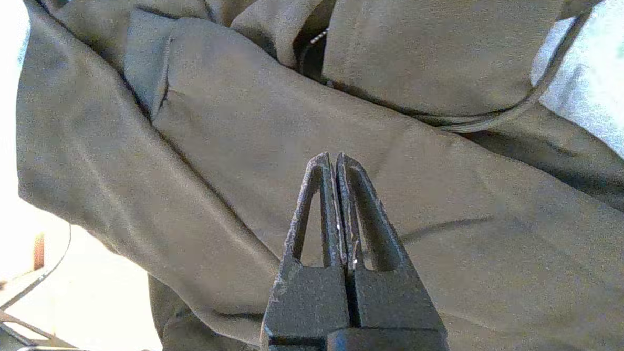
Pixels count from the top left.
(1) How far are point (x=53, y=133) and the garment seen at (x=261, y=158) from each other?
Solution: 0.239 metres
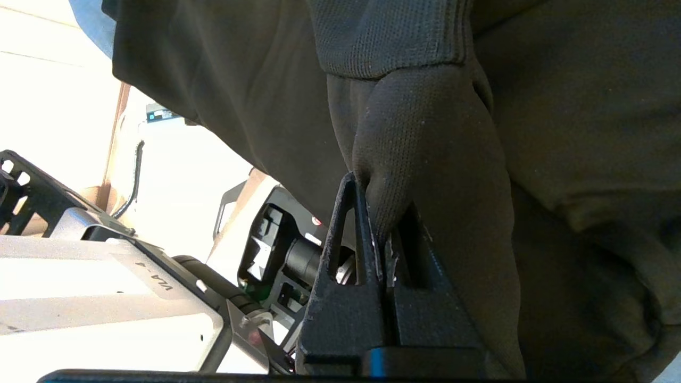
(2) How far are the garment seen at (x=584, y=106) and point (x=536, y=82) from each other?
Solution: 0.028 metres
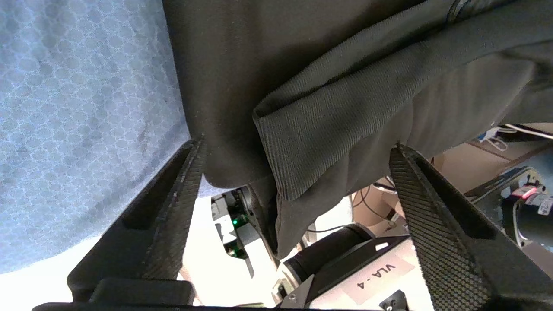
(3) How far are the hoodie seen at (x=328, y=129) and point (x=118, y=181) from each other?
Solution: 0.155 metres
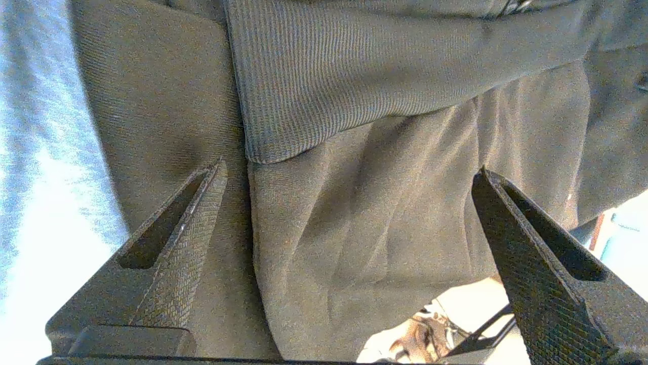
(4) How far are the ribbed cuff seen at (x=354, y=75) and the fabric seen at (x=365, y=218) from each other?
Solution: 0.078 metres
